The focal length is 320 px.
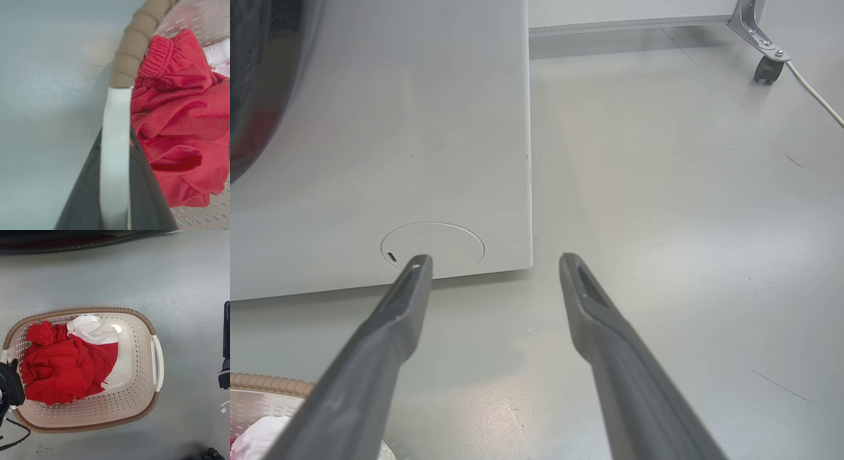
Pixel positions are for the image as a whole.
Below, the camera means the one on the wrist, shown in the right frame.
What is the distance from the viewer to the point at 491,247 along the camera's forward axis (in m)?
0.365

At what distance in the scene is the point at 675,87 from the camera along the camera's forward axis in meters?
0.767

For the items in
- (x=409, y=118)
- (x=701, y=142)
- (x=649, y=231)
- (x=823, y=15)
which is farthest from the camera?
(x=823, y=15)

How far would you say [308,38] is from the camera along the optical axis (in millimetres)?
182

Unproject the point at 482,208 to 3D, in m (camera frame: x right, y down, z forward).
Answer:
(-0.054, -0.020, 0.317)

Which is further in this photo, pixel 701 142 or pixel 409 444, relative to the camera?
pixel 701 142

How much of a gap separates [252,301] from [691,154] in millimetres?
736

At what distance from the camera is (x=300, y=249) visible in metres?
0.314

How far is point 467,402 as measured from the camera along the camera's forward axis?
0.336m

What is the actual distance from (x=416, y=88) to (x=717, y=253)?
435mm

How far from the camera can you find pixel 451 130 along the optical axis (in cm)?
24.8

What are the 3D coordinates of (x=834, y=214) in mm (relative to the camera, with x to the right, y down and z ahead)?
(446, -22, 515)

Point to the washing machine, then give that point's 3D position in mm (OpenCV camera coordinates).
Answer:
[382, 160], at (-124, -57, 255)

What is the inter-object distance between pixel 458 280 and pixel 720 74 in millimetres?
767

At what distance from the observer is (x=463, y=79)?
0.221 metres

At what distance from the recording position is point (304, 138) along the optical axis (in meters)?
0.230

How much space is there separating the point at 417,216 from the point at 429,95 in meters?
0.122

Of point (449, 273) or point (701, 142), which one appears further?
point (701, 142)
